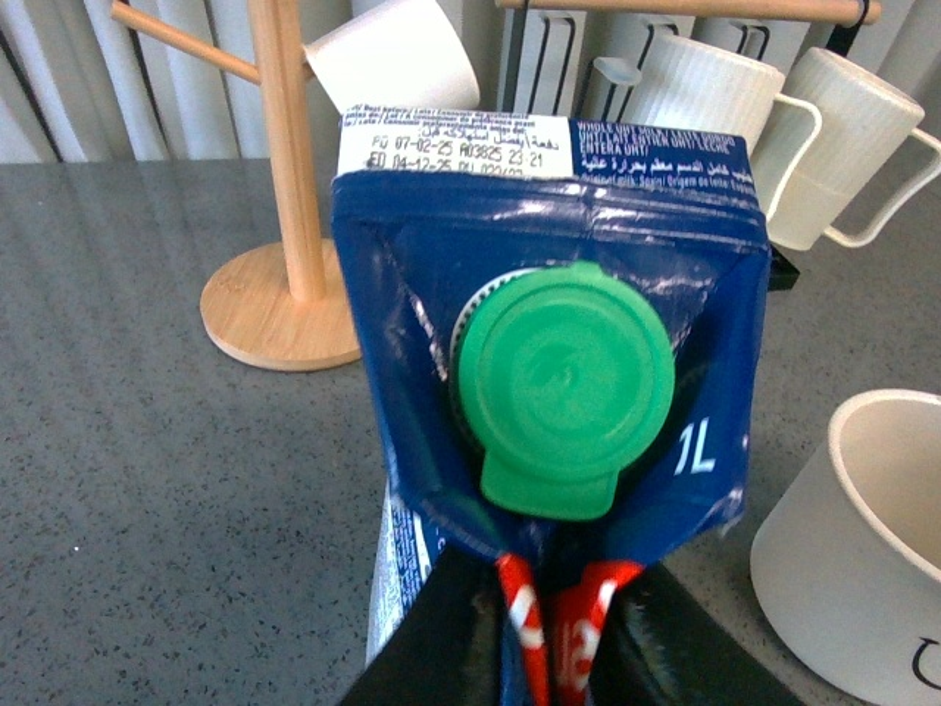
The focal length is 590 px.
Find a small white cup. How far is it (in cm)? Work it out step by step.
Position in the image: (397, 55)
Edges: (308, 58), (465, 53)
Size in the image = √((465 - 308)² + (58 - 53)²) = 157 px
True size ≈ 7.5 cm
Distance from the camera = focal length × true size / size in the image = 590 × 7.5 / 157 = 28.2 cm
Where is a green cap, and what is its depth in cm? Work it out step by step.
Position in the image: (566, 374)
Edges: (544, 269), (593, 518)
Size in the image = √((593 - 544)² + (518 - 269)²) = 254 px
True size ≈ 3.4 cm
Distance from the camera = focal length × true size / size in the image = 590 × 3.4 / 254 = 7.9 cm
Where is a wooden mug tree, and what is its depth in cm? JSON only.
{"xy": [275, 308], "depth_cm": 35.3}
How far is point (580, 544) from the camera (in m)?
0.082
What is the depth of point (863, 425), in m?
0.225
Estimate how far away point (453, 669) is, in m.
0.060
